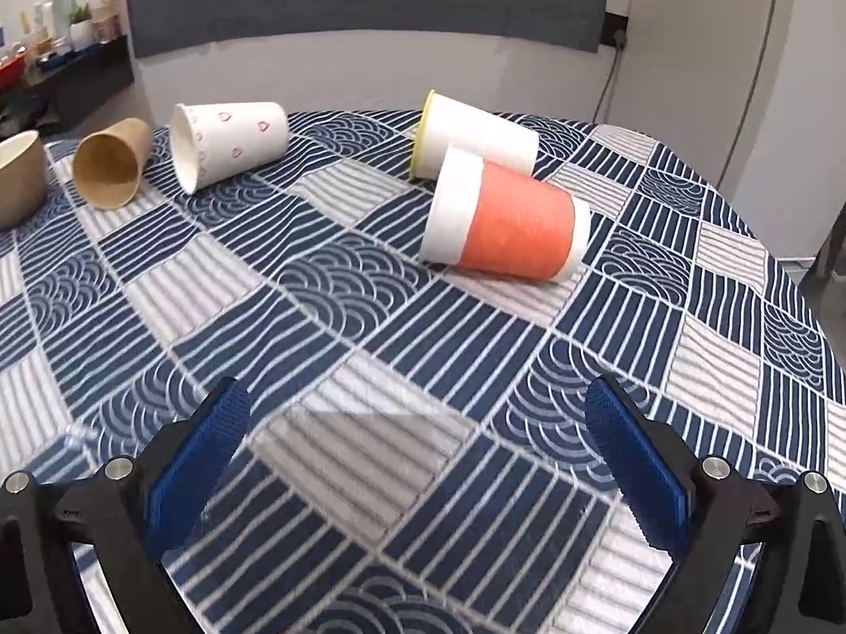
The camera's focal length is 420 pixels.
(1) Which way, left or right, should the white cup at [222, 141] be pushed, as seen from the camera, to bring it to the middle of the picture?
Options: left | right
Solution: right
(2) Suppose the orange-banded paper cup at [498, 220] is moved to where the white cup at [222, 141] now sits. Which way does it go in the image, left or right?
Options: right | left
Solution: left
